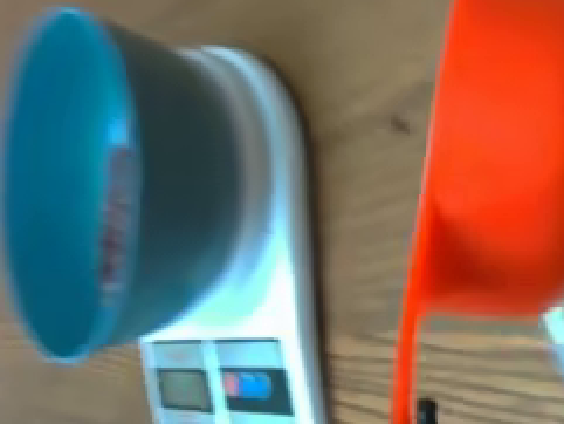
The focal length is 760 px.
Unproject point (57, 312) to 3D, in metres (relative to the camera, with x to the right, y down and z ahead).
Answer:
(-0.116, 0.054, 0.428)

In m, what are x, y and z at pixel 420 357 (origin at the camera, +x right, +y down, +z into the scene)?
(0.063, 0.066, 0.338)

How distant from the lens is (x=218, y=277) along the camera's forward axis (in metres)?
0.376

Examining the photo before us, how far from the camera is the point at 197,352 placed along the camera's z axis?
0.440 meters

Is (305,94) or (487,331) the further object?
(305,94)

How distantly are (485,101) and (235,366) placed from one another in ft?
1.046

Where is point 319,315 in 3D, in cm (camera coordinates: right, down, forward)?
(2.0, 5.2, 38.6)

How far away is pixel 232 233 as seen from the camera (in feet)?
1.202

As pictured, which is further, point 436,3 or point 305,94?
point 305,94

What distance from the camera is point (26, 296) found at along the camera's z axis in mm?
433

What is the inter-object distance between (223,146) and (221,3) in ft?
0.484

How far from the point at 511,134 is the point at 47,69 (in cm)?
35.8

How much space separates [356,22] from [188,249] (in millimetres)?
135

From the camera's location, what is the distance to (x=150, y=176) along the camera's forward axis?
32.1 cm

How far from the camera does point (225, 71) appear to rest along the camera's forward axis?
1.290 feet

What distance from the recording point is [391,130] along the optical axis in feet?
1.145

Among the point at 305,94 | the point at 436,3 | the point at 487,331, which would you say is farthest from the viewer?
the point at 305,94

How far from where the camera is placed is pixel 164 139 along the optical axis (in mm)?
330

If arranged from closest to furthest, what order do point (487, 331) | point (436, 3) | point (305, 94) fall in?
point (487, 331) < point (436, 3) < point (305, 94)

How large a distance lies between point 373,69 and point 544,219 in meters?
0.257

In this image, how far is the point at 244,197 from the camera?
1.207 feet

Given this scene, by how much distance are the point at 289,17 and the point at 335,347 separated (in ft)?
0.581
